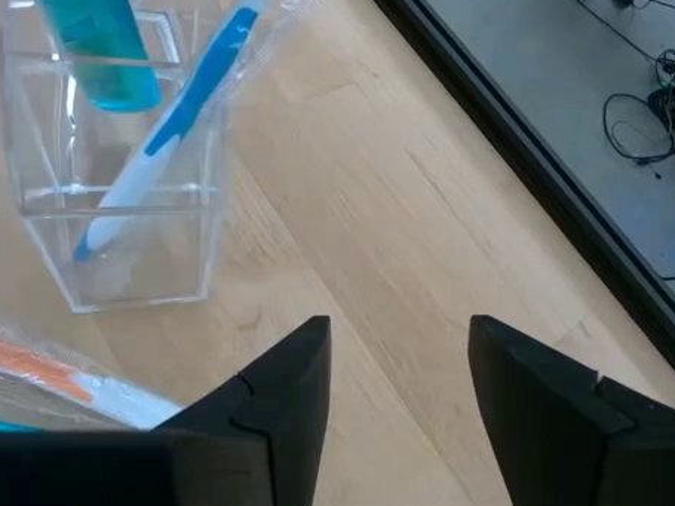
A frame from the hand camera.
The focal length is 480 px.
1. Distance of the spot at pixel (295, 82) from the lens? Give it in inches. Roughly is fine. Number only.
11
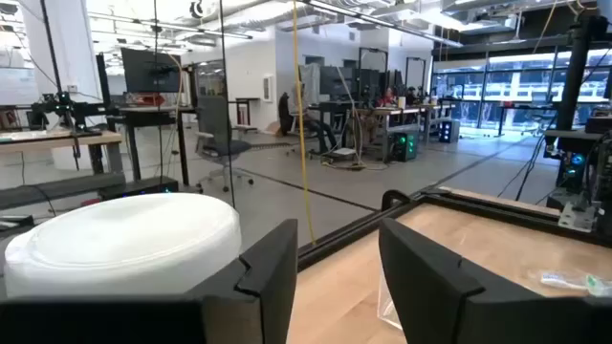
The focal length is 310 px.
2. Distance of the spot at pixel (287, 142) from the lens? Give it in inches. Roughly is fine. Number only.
220
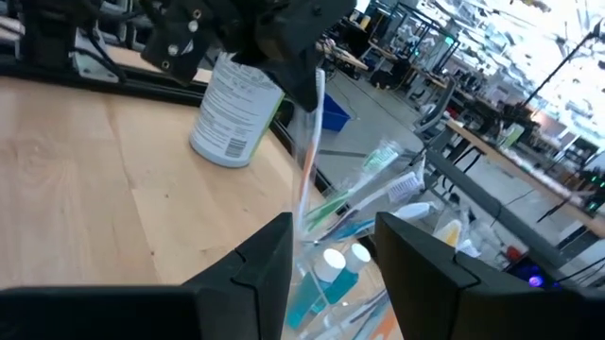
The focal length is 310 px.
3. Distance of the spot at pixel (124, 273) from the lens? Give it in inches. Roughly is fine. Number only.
11
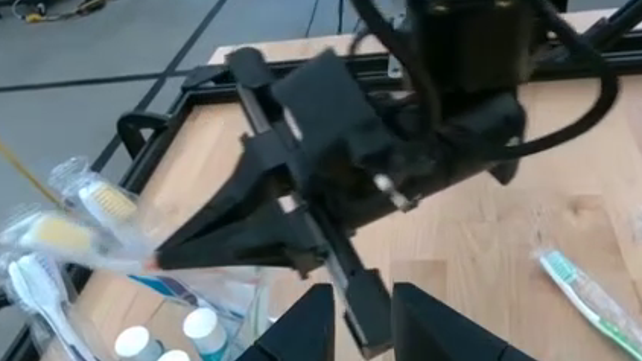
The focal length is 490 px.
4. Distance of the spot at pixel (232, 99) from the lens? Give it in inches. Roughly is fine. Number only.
27
